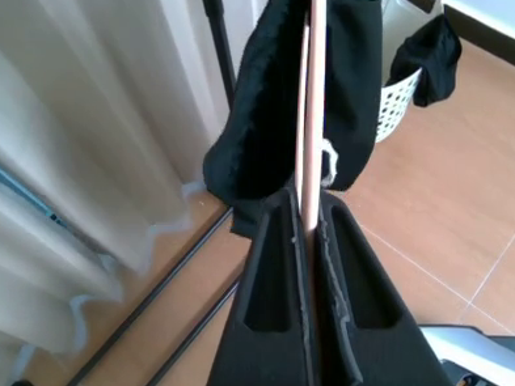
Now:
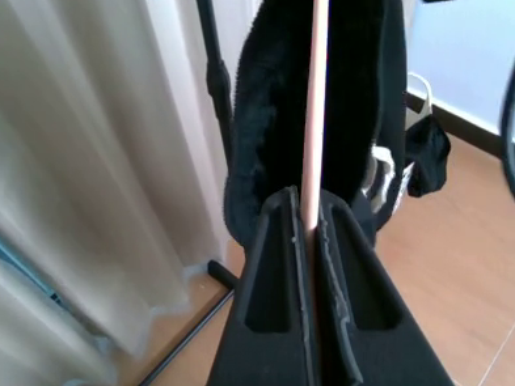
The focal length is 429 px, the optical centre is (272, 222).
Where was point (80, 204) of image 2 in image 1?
[69, 120]
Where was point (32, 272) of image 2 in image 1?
[27, 192]
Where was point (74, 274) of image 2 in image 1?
[70, 193]
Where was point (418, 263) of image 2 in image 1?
[421, 176]
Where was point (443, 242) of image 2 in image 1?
[447, 154]
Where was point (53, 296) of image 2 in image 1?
[52, 216]
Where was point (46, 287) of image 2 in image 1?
[44, 206]
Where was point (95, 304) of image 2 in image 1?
[95, 223]
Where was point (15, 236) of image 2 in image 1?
[4, 154]
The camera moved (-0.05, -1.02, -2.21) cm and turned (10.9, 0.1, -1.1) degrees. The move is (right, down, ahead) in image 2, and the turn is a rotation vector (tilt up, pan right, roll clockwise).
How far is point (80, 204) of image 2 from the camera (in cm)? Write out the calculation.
In image 1: (69, 120)
Lens distortion: small
Without the rotation = (69, 120) rotated by (-10.9, -0.1, 1.1) degrees = (75, 200)
Shift in x = 75 − 80 = -5 px, too small to triangulate
Estimated depth ≈ 90.5 cm
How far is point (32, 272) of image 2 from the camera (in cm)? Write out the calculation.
In image 1: (27, 192)
Lens distortion: small
Without the rotation = (27, 192) rotated by (-10.9, -0.1, 1.1) degrees = (25, 269)
Shift in x = 25 − 32 = -7 px, too small to triangulate
Estimated depth ≈ 89.7 cm
